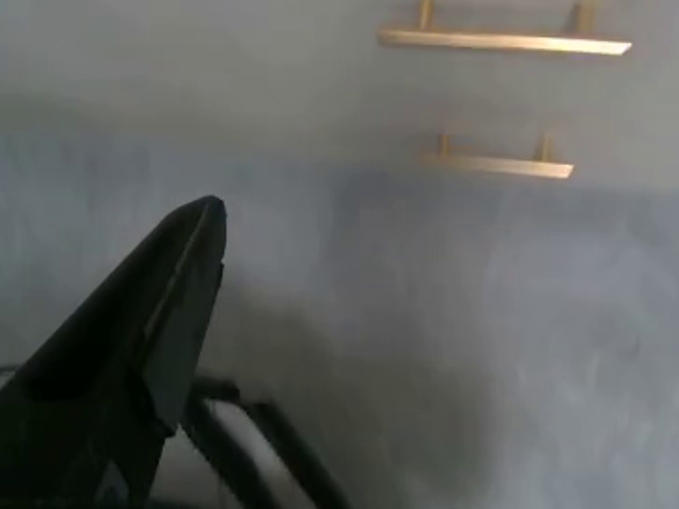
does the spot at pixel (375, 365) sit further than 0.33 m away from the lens Yes
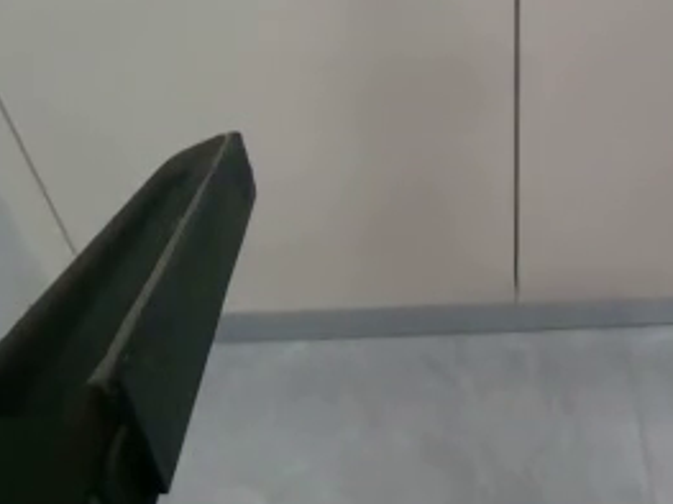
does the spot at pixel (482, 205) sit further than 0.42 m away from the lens Yes
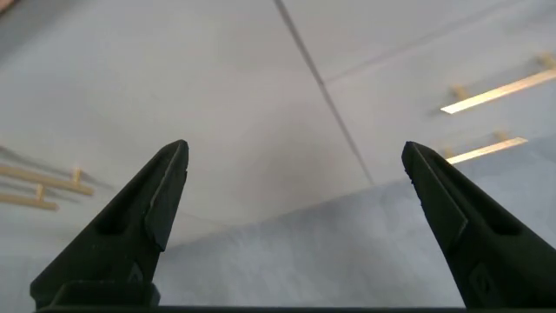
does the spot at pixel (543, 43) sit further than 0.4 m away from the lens No
